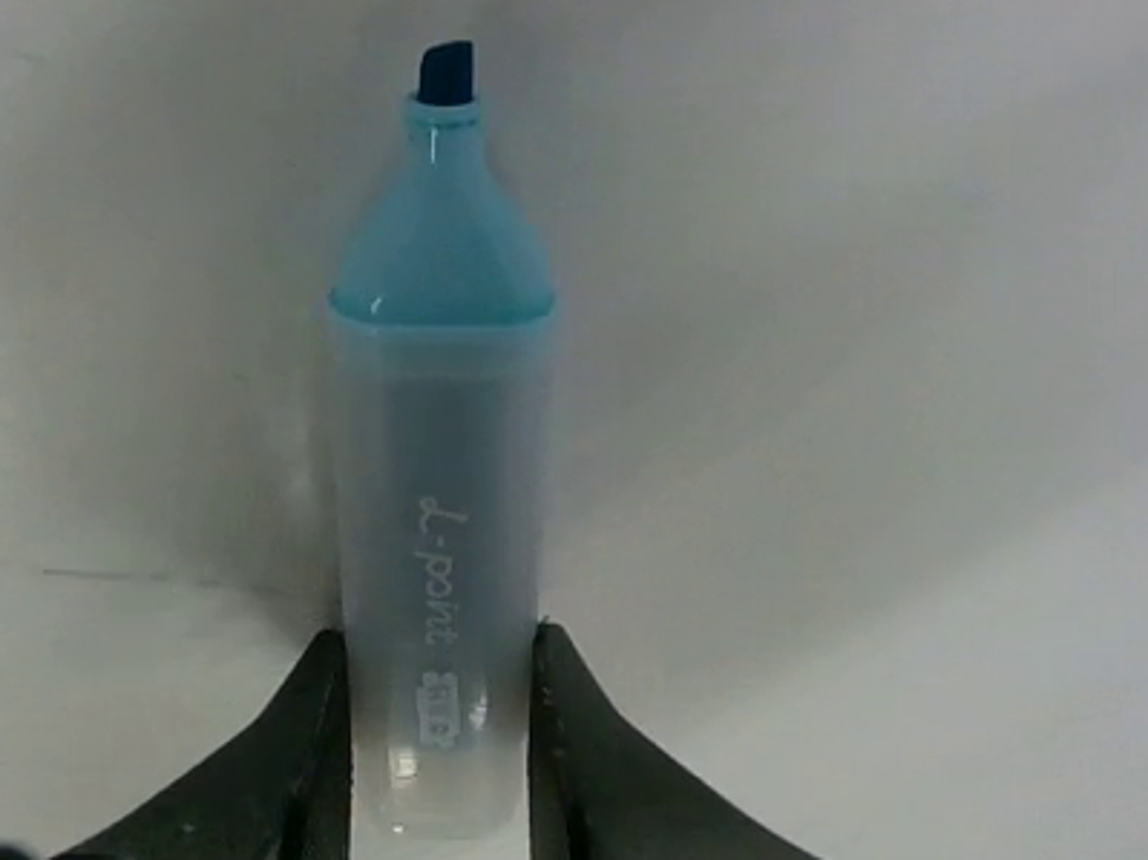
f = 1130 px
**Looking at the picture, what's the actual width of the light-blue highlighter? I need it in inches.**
0.9 inches

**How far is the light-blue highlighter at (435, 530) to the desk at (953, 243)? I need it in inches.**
3.0 inches

